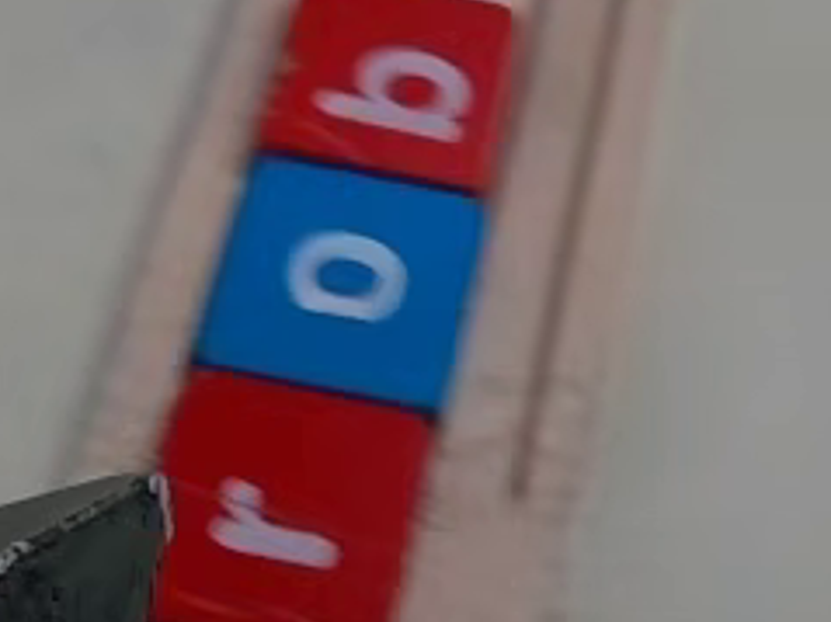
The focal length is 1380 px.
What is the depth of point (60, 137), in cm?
18.3
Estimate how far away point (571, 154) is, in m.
0.187
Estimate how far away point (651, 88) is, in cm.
19.3
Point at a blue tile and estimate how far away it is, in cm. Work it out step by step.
Position in the image: (345, 265)
Opposite edges: (221, 255), (465, 307)
Span in pixels = √((465 - 221)² + (307 - 255)²) = 249 px
Real span ≈ 3.1 cm
Depth = focal length × real span / span in pixels = 1380 × 3.1 / 249 = 17.2 cm
